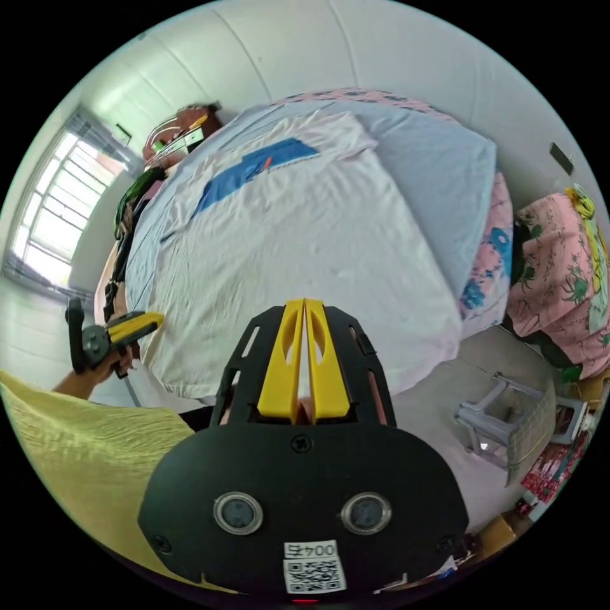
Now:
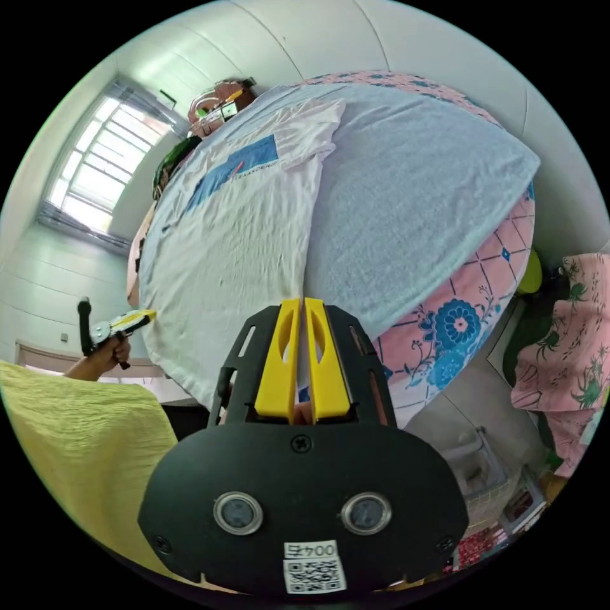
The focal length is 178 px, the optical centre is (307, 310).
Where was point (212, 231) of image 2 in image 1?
[269, 211]
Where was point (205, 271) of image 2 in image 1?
[279, 246]
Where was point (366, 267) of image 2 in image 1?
[447, 216]
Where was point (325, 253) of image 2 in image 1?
[419, 210]
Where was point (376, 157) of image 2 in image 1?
[409, 154]
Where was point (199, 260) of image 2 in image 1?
[260, 240]
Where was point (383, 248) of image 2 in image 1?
[449, 205]
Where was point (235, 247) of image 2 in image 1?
[320, 216]
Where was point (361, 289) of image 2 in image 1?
[452, 228]
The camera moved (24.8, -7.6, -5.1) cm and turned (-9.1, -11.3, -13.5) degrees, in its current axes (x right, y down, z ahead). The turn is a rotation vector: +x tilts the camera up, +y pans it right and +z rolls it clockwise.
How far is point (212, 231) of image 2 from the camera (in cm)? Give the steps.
Match in image 1: (269, 211)
Lens distortion: too large to triangulate
Depth ≈ 34.2 cm
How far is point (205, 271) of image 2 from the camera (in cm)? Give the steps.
Match in image 1: (279, 246)
Lens distortion: too large to triangulate
Depth ≈ 32.5 cm
